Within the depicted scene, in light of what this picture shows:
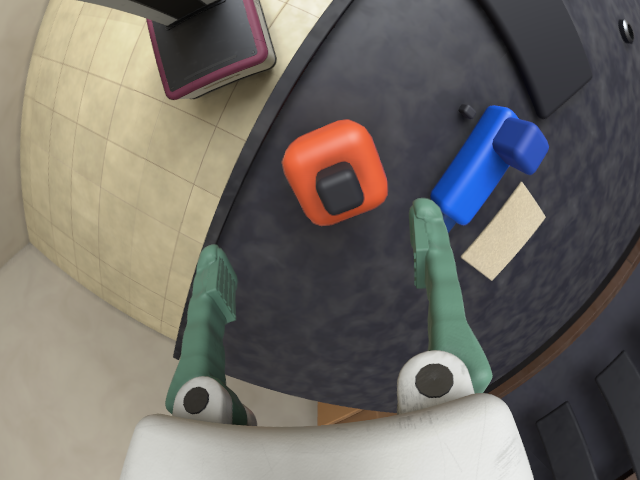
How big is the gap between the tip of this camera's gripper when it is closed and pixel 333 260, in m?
0.233

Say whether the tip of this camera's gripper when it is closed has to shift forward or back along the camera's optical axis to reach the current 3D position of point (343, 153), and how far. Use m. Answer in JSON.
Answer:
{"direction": "forward", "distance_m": 0.069}

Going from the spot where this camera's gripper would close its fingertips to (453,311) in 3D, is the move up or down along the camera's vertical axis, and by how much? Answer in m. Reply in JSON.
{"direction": "down", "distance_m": 0.019}

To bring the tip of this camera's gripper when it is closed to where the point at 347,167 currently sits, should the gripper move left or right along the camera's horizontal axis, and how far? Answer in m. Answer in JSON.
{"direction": "right", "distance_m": 0.023}

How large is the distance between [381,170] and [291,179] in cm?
8.3

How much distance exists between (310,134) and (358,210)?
8.8cm

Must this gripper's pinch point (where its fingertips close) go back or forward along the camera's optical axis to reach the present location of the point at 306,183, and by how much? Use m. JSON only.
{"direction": "forward", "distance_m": 0.083}

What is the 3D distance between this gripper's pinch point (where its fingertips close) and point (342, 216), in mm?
108

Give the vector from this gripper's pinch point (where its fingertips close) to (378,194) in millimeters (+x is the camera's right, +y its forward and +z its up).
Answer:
(56, 91, 44)

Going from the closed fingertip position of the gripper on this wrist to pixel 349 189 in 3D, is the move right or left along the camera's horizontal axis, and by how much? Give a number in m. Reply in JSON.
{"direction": "right", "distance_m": 0.024}

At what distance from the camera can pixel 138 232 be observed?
1.196 m

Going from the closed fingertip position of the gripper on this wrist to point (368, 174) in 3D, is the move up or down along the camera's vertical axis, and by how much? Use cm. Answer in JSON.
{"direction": "up", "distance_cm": 6.0}

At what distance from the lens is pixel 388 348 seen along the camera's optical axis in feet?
1.598

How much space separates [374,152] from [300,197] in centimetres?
8.0

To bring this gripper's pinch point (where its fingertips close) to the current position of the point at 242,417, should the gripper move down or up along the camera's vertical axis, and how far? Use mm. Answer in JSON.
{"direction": "down", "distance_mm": 53}

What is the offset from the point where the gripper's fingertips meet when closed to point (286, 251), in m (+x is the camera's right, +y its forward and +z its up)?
(-0.046, 0.222, -0.014)

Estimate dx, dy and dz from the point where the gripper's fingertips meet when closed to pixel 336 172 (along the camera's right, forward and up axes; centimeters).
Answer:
(1.5, 5.1, 5.4)

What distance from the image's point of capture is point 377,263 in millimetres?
369

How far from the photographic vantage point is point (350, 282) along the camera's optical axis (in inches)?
15.28

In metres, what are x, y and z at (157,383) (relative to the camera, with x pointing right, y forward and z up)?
(-1.189, 1.360, -1.050)
